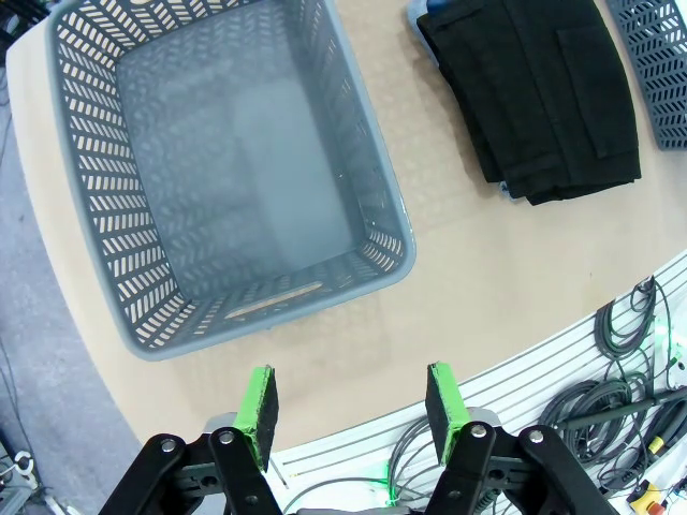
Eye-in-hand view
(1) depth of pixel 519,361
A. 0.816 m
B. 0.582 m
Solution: B.
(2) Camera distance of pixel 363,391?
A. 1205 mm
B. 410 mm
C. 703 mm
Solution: B.
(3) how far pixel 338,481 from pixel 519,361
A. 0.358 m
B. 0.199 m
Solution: A.
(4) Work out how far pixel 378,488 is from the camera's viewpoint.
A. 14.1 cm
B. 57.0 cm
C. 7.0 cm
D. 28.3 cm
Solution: B.
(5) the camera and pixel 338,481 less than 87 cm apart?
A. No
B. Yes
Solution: B.
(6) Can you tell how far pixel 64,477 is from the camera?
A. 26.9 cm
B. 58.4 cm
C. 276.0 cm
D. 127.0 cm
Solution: D.
